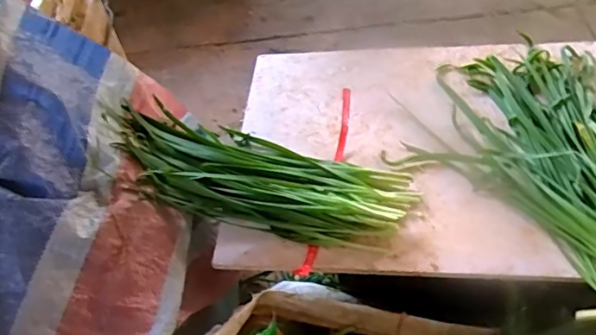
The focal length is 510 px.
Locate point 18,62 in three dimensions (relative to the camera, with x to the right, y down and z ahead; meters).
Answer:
(-0.358, -0.135, 0.659)

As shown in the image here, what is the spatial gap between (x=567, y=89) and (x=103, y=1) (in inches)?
37.36

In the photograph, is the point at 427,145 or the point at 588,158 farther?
the point at 427,145

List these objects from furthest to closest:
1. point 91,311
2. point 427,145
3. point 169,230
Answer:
point 427,145
point 169,230
point 91,311

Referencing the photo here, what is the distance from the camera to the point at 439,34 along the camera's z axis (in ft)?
4.435

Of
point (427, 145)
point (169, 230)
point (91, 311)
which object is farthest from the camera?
point (427, 145)

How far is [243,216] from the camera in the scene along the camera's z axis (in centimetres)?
69.9

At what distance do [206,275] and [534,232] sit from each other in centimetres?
42.4

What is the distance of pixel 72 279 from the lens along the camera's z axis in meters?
0.606

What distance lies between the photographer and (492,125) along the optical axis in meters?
0.740

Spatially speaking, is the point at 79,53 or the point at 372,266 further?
the point at 79,53

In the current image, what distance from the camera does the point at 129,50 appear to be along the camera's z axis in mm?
1470

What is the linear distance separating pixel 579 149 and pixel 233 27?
1060 mm

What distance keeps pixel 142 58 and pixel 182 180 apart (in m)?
0.834

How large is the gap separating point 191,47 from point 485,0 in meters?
0.825

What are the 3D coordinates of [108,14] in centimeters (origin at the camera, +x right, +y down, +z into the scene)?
(-42.6, -34.4, 115.4)

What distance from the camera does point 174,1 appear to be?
158.3 centimetres

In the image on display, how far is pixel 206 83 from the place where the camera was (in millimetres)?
1343

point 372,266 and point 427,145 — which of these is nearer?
point 372,266

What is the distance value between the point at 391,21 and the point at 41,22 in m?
1.012

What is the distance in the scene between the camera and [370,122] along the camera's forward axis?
787mm

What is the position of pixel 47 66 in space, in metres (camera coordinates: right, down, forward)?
(-0.335, -0.134, 0.687)

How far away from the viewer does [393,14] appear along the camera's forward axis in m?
1.490
